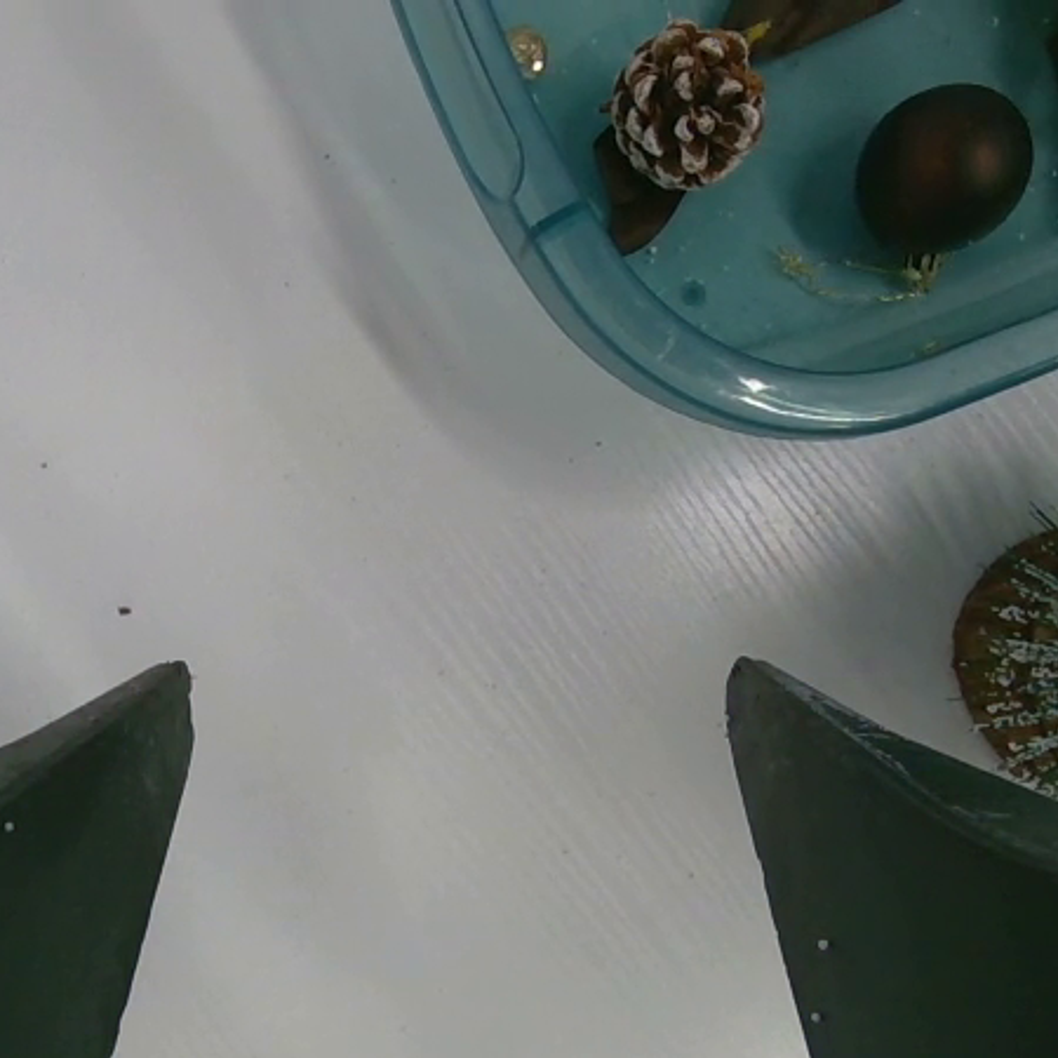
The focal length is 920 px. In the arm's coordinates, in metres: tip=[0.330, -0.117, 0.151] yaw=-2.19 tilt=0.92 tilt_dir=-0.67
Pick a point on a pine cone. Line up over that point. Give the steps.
Pine cone: pixel (690, 99)
Going straight down, the gripper lands at: (434, 643)
Offset right in the picture: about 0.073 m
Offset up in the picture: about 0.155 m
Picture right, in the arm's axes = (cos(yaw), sin(yaw)) = (cos(-2.19), sin(-2.19)) = (-0.580, -0.814)
Picture up, in the arm's axes = (-sin(yaw), cos(yaw)) = (0.814, -0.580)
Move = offset right * picture right + offset up * picture up = 0.073 * (-0.580, -0.814) + 0.155 * (0.814, -0.580) = (0.084, -0.149) m
Target = tip + move = (0.330, -0.117) + (0.084, -0.149) = (0.414, -0.266) m
Length of the move = sqrt(0.084^2 + (-0.149)^2) = 0.171 m
Lined up already (within 0.02 m)? 0.171 >= 0.02, so no
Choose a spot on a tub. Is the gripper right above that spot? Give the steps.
Tub: pixel (697, 379)
Going straight down, the gripper lands at: (434, 643)
Offset right in the picture: about 0.059 m
Offset up in the picture: about 0.063 m
Picture right, in the arm's axes = (cos(yaw), sin(yaw)) = (cos(-2.19), sin(-2.19)) = (-0.580, -0.814)
Picture up, in the arm's axes = (-sin(yaw), cos(yaw)) = (0.814, -0.580)
Move = offset right * picture right + offset up * picture up = 0.059 * (-0.580, -0.814) + 0.063 * (0.814, -0.580) = (0.017, -0.085) m
Target = tip + move = (0.330, -0.117) + (0.017, -0.085) = (0.347, -0.202) m
Length of the move = sqrt(0.017^2 + (-0.085)^2) = 0.087 m
Lined up (within 0.02 m)? 0.087 >= 0.02, so no
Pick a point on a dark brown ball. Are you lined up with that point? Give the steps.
Dark brown ball: pixel (943, 165)
Going straight down, the gripper lands at: (434, 643)
Offset right in the picture: about 0.146 m
Offset up in the picture: about 0.136 m
Picture right, in the arm's axes = (cos(yaw), sin(yaw)) = (cos(-2.19), sin(-2.19)) = (-0.580, -0.814)
Picture up, in the arm's axes = (-sin(yaw), cos(yaw)) = (0.814, -0.580)
Move = offset right * picture right + offset up * picture up = 0.146 * (-0.580, -0.814) + 0.136 * (0.814, -0.580) = (0.026, -0.198) m
Target = tip + move = (0.330, -0.117) + (0.026, -0.198) = (0.356, -0.315) m
Length of the move = sqrt(0.026^2 + (-0.198)^2) = 0.200 m
Lined up (within 0.02 m)? 0.200 >= 0.02, so no
